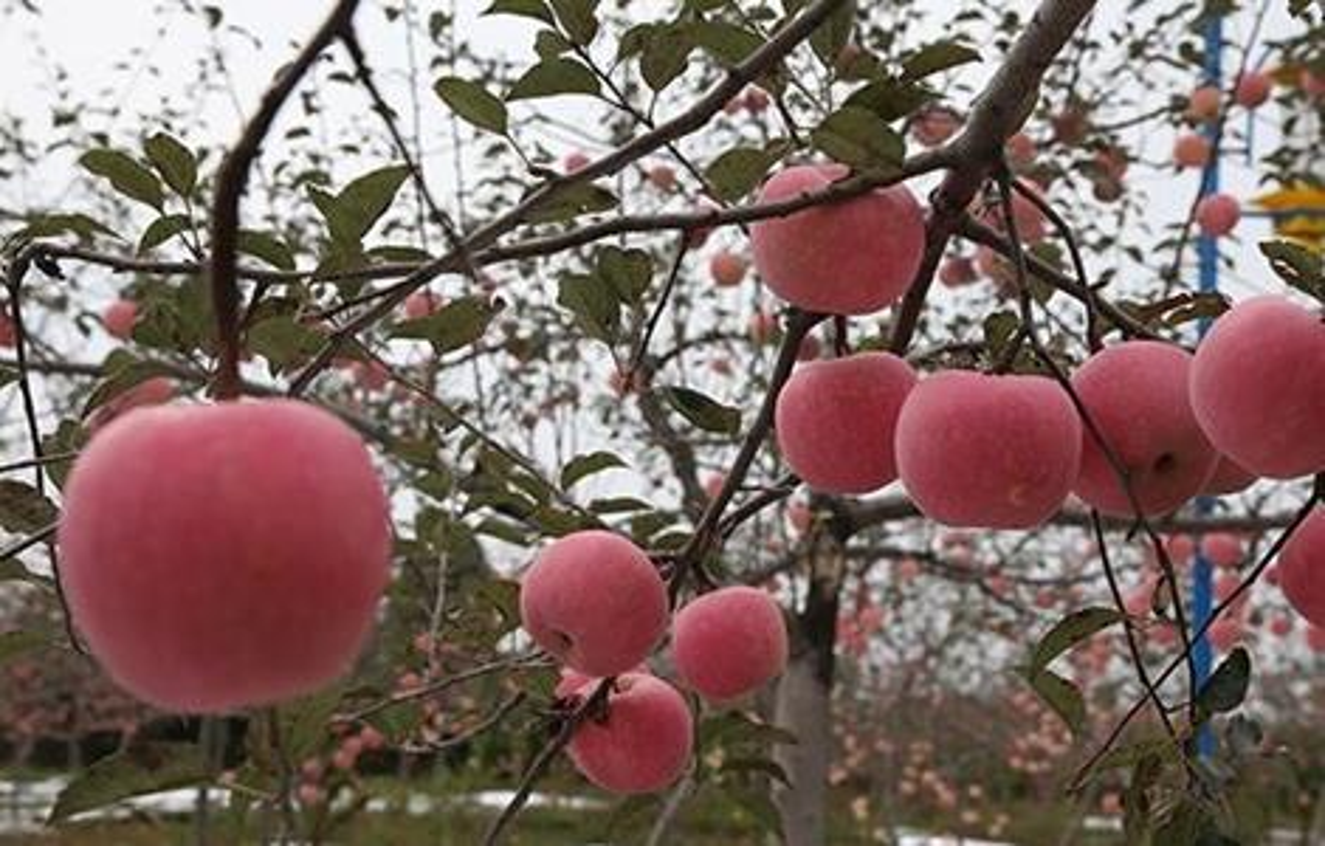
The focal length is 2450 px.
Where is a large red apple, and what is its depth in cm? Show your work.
Pixel: (224, 551)
Edge pixels: (63, 576), (387, 525)
Span in pixels = √((387 − 63)² + (576 − 525)²) = 328 px
True span ≈ 8.7 cm
Depth = focal length × true span ÷ span in pixels = 2450 × 8.7 ÷ 328 = 65.0 cm
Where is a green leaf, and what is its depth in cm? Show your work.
Pixel: (131, 776)
Edge pixels: (52, 810), (201, 754)
Span in pixels = √((201 − 52)² + (810 − 754)²) = 159 px
True span ≈ 5.9 cm
Depth = focal length × true span ÷ span in pixels = 2450 × 5.9 ÷ 159 = 90.9 cm
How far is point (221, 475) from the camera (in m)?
0.644
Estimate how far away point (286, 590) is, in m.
0.642
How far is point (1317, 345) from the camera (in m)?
0.855
